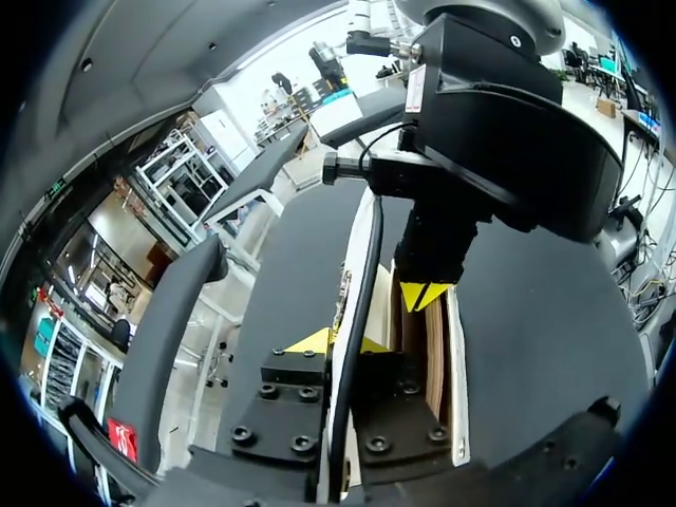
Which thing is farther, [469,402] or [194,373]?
[194,373]

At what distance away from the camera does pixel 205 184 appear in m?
3.421

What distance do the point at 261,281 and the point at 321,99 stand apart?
16.612 feet

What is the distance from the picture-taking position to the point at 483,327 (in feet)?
0.737

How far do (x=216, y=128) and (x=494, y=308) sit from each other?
5.251 metres

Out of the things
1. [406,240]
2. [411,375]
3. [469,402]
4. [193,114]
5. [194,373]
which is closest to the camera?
[411,375]

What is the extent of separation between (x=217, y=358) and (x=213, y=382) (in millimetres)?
218

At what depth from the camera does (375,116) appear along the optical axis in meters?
1.180

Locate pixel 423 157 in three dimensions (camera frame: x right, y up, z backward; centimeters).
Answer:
(3.9, 4.3, -9.1)

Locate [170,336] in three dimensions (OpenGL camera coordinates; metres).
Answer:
(-0.652, -0.333, -0.644)

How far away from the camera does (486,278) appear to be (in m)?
0.264

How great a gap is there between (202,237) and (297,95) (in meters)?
3.725

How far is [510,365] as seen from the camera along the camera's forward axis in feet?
0.569

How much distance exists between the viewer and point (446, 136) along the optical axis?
0.199 feet

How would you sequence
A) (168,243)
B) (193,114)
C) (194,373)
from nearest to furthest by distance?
(194,373), (168,243), (193,114)

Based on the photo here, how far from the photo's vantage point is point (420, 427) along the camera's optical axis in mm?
48

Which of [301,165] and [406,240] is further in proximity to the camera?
[301,165]

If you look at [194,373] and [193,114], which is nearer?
[194,373]

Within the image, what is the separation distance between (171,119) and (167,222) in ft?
10.901

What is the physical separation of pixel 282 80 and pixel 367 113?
3.996m

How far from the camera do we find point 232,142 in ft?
13.639

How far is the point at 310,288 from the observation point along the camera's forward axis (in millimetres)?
429

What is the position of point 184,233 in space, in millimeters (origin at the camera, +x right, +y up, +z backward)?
(-2175, 241, -2627)
